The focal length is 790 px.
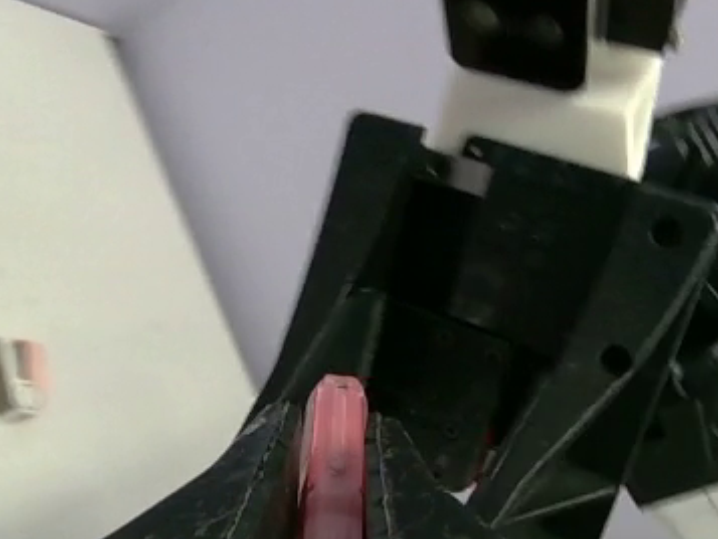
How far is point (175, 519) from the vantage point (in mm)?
89

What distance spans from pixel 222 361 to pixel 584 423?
71.0 cm

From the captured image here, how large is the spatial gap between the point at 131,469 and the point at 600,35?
1.889 ft

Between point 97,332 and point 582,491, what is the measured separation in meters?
0.585

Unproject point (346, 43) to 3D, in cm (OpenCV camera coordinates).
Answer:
(-1.3, -24.3, 87.8)

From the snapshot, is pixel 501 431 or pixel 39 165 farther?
pixel 39 165

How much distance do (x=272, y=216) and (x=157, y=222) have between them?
129mm

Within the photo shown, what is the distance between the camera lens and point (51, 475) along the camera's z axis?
59.1 centimetres

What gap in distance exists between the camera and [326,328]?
202 millimetres

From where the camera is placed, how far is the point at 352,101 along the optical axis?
0.877 m

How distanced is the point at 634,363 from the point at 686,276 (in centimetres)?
2.4

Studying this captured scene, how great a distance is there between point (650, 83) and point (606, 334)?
0.077 meters

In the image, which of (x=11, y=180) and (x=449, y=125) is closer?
(x=449, y=125)

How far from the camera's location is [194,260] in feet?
2.938

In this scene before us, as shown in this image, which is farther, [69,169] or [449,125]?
[69,169]

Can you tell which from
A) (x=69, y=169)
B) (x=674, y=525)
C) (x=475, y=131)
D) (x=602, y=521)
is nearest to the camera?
(x=602, y=521)

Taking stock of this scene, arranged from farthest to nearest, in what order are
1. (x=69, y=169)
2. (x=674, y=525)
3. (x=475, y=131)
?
(x=69, y=169)
(x=674, y=525)
(x=475, y=131)

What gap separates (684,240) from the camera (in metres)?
0.186

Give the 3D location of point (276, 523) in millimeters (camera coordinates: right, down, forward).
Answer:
(-11, 33, 101)

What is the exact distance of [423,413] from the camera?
229 millimetres

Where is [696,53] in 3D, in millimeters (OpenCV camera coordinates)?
(308, -196, 734)

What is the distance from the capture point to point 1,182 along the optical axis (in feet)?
2.260

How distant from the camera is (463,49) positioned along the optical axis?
0.747ft
